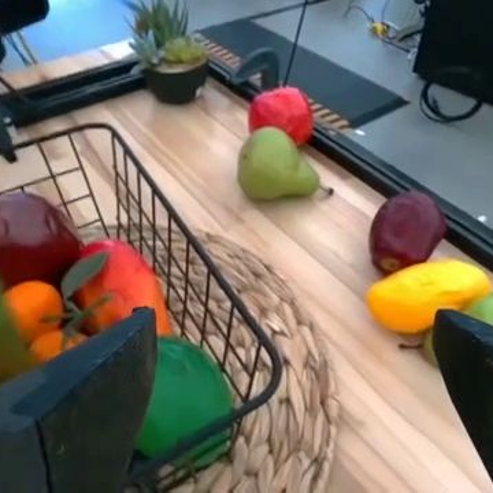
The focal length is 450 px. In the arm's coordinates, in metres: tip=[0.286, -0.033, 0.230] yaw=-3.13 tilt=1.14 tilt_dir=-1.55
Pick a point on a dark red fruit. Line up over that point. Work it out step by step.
Dark red fruit: at (11, 237)
Where the gripper would land: below the picture
Offset right in the picture ≈ -0.180 m
Offset up in the picture ≈ 0.149 m
Picture right, in the arm's axes = (cos(yaw), sin(yaw)) = (cos(-3.13), sin(-3.13)) = (-1.000, -0.012)
Picture up, in the arm's axes = (-sin(yaw), cos(yaw)) = (0.012, -1.000)
Move = offset right * picture right + offset up * picture up = -0.180 * (-1.000, -0.012) + 0.149 * (0.012, -1.000) = (0.182, -0.147) m
New position = tip + move = (0.286, -0.033) + (0.182, -0.147) = (0.468, -0.180) m
Length of the move = sqrt(0.182^2 + (-0.147)^2) = 0.234 m
Already lined up (within 0.02 m)? 0.234 >= 0.02, so no
